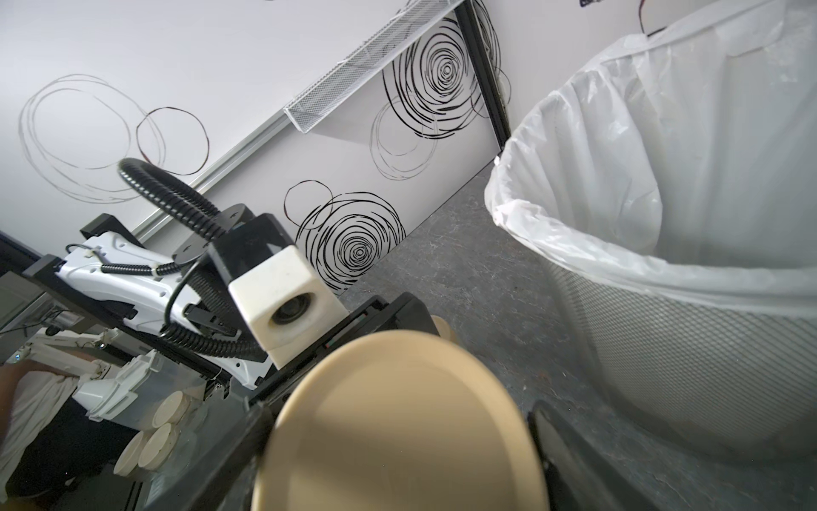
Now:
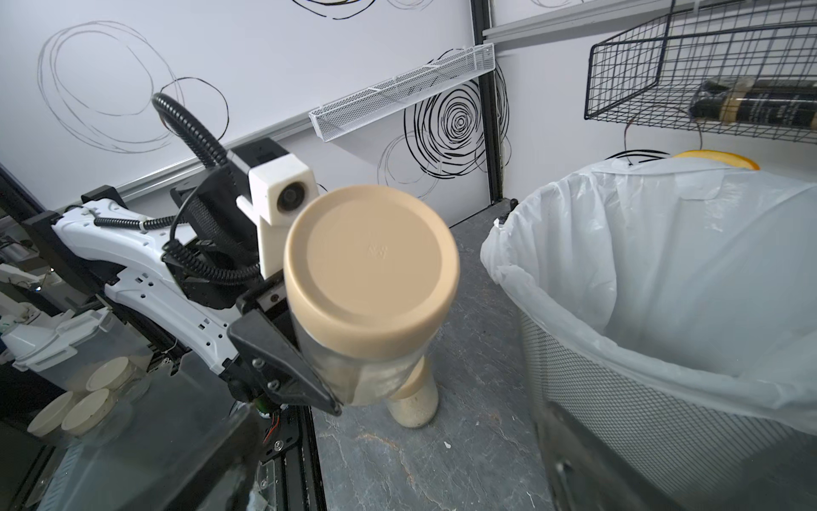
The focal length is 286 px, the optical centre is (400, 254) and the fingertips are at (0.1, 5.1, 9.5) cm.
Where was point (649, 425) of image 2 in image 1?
[734, 357]
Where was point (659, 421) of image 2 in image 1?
[749, 349]
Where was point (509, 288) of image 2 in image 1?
[513, 228]
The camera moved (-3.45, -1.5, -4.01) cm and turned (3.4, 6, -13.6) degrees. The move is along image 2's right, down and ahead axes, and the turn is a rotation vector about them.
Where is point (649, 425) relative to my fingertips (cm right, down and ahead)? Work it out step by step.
Match in image 1: (734, 357)
Lens distortion: small
Corrected for the turn = (734, 357) rotated by (-3.4, -6, 13.6) degrees = (648, 432)
Parallax in y = 432 − 425 = 7 px, too small to triangulate
Depth ≈ 20.7 cm
Right of the camera ≈ 18.1 cm
Down from the camera ≈ 11.6 cm
Offset = (right, down, depth) − fingertips = (18.1, 11.6, 20.7) − (0.1, 5.1, 9.5) = (18.0, 6.5, 11.2) cm
Would closing now pinch that exact spot? no
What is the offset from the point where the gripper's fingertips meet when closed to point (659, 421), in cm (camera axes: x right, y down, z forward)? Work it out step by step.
Match in image 1: (749, 349)
Lens distortion: small
Corrected for the turn = (749, 349) rotated by (-3.4, -6, 13.6) degrees = (661, 427)
Parallax in y = 427 − 421 = 6 px, too small to triangulate
Depth ≈ 20.0 cm
Right of the camera ≈ 18.2 cm
Down from the camera ≈ 10.9 cm
Offset = (right, down, depth) − fingertips = (18.2, 10.9, 20.0) − (0.1, 5.1, 9.5) = (18.1, 5.8, 10.5) cm
Would closing now pinch that exact spot? no
